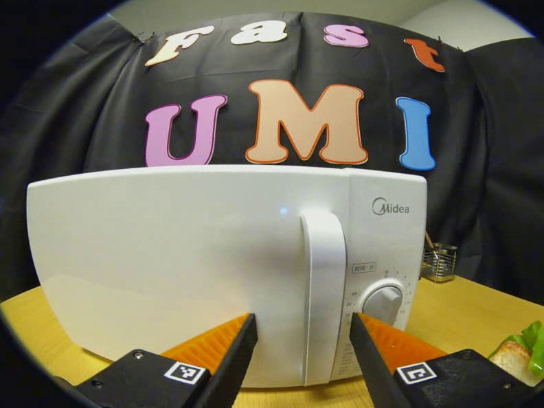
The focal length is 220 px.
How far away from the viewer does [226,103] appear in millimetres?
596

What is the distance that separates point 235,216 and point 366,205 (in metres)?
0.085

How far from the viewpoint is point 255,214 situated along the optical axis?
13.4 centimetres

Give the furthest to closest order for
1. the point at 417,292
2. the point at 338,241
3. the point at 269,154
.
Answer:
1. the point at 269,154
2. the point at 417,292
3. the point at 338,241

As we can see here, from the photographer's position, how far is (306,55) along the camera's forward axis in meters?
0.592

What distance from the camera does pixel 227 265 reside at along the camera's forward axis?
0.135 metres

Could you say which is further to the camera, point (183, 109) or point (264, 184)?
point (183, 109)

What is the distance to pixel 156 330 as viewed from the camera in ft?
0.438

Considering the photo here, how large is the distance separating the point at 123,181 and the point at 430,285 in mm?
606

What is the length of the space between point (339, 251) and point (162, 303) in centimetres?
13.5

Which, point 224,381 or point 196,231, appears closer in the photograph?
point 224,381

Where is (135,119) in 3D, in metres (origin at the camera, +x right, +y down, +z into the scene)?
(-0.511, -0.362, 0.642)

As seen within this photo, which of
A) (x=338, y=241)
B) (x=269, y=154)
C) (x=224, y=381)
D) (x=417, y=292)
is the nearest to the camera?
(x=224, y=381)

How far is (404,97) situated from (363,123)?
0.212 m

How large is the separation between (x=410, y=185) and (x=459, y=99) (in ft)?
2.938

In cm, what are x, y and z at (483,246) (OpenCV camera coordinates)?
(83.1, 17.3, 54.9)

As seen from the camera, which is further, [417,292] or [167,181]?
[417,292]

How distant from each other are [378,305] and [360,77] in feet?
2.454

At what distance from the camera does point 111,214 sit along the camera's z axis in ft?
0.427

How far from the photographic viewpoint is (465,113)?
540 mm

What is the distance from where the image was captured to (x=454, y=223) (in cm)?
58.9

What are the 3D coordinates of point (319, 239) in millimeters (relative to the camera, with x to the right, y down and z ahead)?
(27, 23, 122)

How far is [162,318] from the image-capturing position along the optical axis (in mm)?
134
